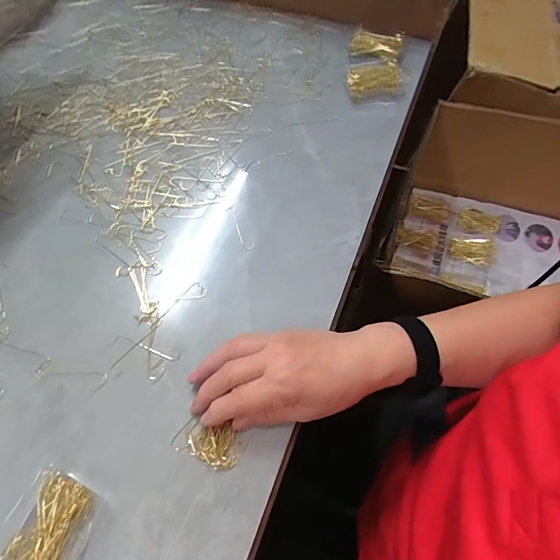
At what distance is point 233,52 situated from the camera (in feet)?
1.946

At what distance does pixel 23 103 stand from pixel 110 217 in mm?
248

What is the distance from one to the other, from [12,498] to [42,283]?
192 millimetres

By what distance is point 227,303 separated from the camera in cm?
39.2

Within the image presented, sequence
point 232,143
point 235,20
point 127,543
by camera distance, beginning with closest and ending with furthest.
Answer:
1. point 127,543
2. point 232,143
3. point 235,20

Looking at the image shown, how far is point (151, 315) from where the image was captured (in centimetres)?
38.5

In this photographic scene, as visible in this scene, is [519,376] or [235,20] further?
[235,20]

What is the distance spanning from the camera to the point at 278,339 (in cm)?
32.8

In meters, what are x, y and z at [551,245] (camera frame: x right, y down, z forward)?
(0.502, -0.063, 0.751)

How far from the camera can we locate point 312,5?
2.036 feet

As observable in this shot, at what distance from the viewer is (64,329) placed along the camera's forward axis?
38.1 centimetres

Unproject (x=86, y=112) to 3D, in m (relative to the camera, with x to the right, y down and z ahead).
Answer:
(-0.253, -0.219, 0.530)

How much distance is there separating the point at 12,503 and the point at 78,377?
0.101 metres

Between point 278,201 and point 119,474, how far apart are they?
0.301 metres

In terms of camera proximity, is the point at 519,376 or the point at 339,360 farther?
the point at 339,360

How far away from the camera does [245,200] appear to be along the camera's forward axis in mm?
451

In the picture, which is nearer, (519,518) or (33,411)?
(519,518)

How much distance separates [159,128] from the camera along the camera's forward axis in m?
0.514

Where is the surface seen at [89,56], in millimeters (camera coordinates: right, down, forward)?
(-276, -324, 589)

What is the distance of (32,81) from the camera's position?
56.8 centimetres

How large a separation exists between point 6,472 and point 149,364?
0.132 metres

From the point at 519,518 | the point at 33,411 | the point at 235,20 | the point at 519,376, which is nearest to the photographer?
the point at 519,518

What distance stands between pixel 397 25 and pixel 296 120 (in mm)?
240
